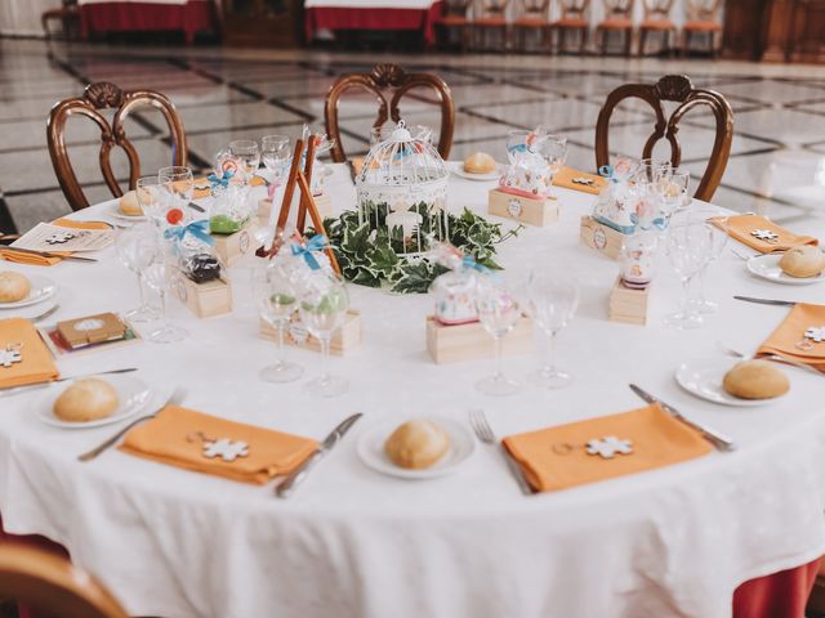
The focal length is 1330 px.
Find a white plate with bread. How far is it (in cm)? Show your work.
Pixel: (417, 447)
Edge pixels: (357, 451), (475, 444)
Apparent size = √((475 - 357)² + (451 - 444)²) = 118 px
True size ≈ 14.7 cm
Depth = focal length · true size / apparent size = 1330 · 14.7 / 118 = 165.7 cm
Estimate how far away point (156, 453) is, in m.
1.699
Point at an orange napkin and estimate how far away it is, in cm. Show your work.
Pixel: (591, 469)
Edge pixels: (516, 458), (699, 435)
Apparent size = √((699 - 516)² + (458 - 435)²) = 184 px
True size ≈ 23.5 cm
Depth = focal length · true size / apparent size = 1330 · 23.5 / 184 = 169.9 cm
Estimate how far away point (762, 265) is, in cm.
229.5
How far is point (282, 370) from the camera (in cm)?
191.7
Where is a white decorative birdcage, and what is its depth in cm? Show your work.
Pixel: (405, 192)
Edge pixels: (398, 122), (415, 255)
Apparent size = √((415 - 398)² + (255 - 122)²) = 134 px
True size ≈ 23.5 cm
Depth = focal length · true size / apparent size = 1330 · 23.5 / 134 = 233.2 cm
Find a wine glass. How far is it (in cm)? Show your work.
Pixel: (324, 325)
Edge pixels: (321, 271), (328, 395)
Apparent size = √((328 - 321)² + (395 - 271)²) = 124 px
True size ≈ 17.2 cm
Depth = focal length · true size / apparent size = 1330 · 17.2 / 124 = 184.5 cm
